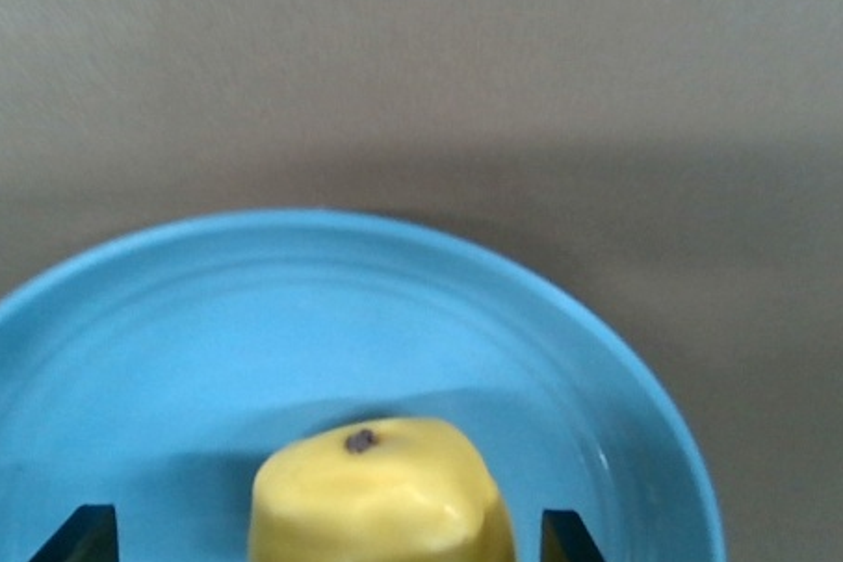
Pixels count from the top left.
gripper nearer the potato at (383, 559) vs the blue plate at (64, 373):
the potato
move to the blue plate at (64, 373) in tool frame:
left: 66 mm, up: 32 mm, forward: 13 mm
